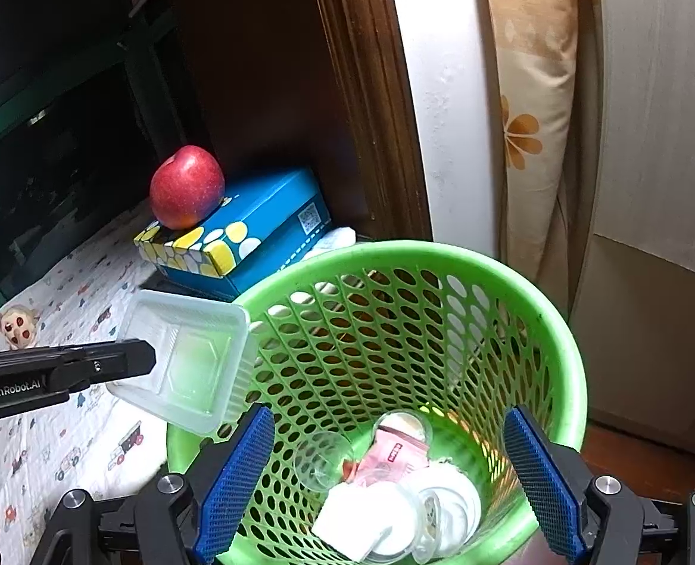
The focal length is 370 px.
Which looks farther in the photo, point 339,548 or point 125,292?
point 125,292

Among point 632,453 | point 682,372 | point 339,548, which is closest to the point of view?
point 339,548

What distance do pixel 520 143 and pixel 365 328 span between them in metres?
0.406

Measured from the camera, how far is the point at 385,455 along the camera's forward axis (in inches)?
13.57

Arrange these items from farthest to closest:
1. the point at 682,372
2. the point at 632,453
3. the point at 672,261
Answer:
1. the point at 632,453
2. the point at 682,372
3. the point at 672,261

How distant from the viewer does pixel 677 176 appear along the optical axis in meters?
0.296

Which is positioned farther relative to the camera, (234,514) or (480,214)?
(480,214)

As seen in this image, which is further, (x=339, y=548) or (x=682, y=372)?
(x=682, y=372)

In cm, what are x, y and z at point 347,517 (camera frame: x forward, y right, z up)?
(30.3, -0.6, -22.5)

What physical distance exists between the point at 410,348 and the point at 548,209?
414 millimetres

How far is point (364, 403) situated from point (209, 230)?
25.6 cm

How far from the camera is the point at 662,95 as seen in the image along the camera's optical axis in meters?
0.257

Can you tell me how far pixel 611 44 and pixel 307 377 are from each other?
0.504 metres

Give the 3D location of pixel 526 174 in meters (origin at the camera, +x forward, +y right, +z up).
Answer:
(0.544, 0.292, 0.186)

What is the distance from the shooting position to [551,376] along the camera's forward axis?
7.53 inches

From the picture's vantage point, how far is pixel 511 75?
45.5 centimetres

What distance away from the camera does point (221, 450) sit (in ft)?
0.294

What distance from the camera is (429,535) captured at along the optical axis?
0.265 m

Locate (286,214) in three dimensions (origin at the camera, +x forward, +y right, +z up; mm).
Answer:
(375, -64, 71)

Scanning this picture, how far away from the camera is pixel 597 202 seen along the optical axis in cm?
41.2

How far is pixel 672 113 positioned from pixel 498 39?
0.277 metres

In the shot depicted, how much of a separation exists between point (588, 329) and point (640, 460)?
1.373 feet

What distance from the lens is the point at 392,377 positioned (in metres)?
0.390
